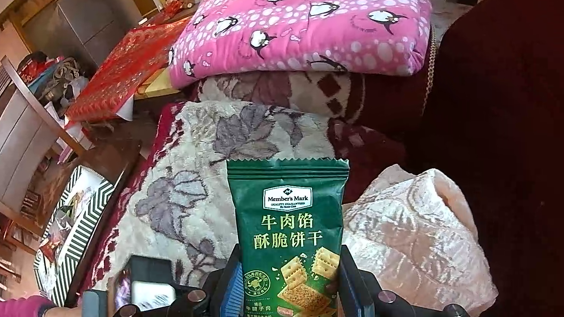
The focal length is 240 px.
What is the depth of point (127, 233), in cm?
33.8
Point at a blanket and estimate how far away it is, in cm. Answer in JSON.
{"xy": [200, 161], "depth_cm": 37.9}
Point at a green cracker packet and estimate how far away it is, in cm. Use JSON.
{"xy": [289, 243], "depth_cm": 10.2}
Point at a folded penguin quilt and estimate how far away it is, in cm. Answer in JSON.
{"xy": [304, 21], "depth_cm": 29.7}
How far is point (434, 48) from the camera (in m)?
0.283
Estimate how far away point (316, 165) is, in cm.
10.2
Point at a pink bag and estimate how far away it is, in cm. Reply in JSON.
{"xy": [417, 231], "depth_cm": 11.8}
